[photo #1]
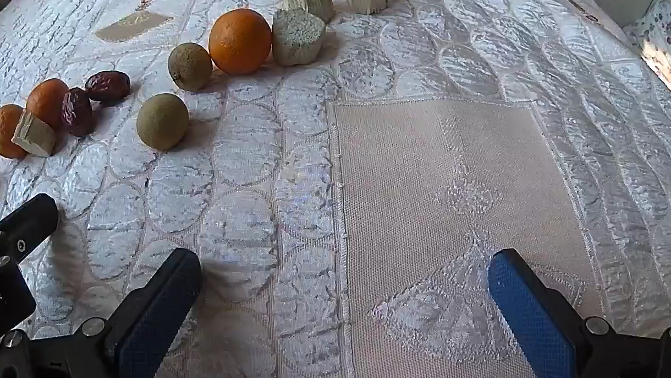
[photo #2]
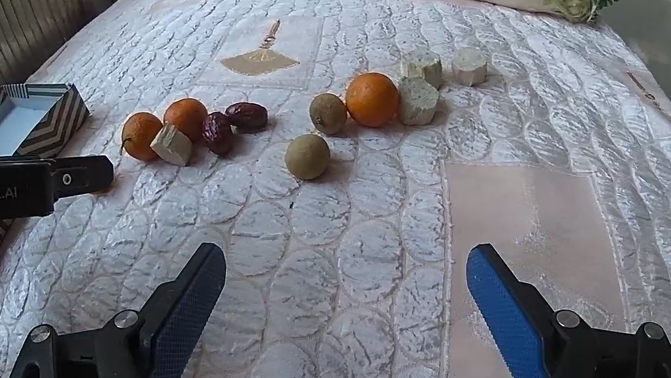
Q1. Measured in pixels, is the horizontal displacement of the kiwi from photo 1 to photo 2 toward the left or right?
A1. right

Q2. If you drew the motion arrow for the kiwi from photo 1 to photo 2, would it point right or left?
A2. right

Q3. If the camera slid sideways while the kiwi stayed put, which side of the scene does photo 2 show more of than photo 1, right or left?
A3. left

